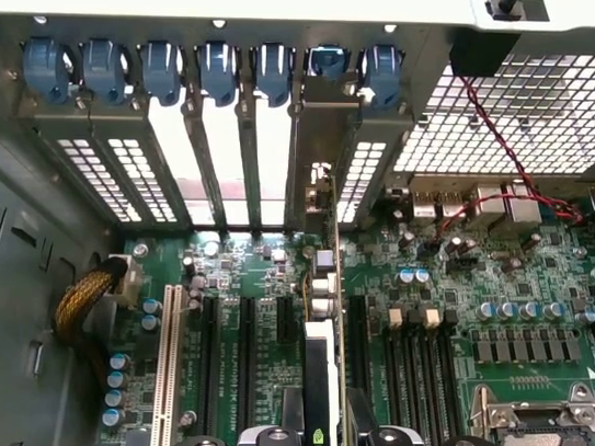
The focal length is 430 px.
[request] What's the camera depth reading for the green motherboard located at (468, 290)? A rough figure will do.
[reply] I'd say 26 cm.
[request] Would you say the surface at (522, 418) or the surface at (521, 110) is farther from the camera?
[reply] The farther one is the surface at (522, 418).
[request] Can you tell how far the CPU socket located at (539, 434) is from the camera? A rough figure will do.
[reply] The depth is 22 cm.
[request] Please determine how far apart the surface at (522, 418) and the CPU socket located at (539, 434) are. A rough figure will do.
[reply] Best guess: 1 cm.
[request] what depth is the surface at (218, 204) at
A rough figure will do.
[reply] 23 cm or so.
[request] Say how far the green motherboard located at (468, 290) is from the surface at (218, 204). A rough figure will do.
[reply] They're about 15 cm apart.
